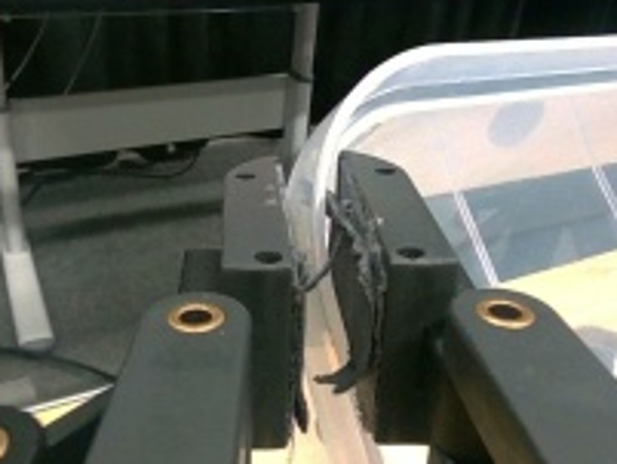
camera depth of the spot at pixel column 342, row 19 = 7 ft.
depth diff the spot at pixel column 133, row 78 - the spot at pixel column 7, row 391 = 2 ft.
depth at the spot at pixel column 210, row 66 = 7 ft.
